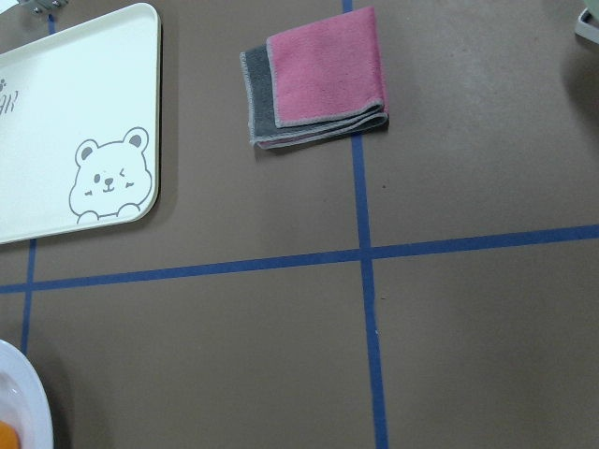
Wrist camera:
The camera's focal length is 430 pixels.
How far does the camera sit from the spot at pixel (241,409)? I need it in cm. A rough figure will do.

38 centimeters.

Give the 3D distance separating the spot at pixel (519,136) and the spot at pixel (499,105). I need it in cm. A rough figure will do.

3 centimeters.

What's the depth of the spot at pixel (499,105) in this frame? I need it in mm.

356 millimeters.

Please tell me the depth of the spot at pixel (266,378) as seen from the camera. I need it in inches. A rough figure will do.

15 inches.

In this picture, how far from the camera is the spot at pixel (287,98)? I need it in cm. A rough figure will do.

41 centimeters.

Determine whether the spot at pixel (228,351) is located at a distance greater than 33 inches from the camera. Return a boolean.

False

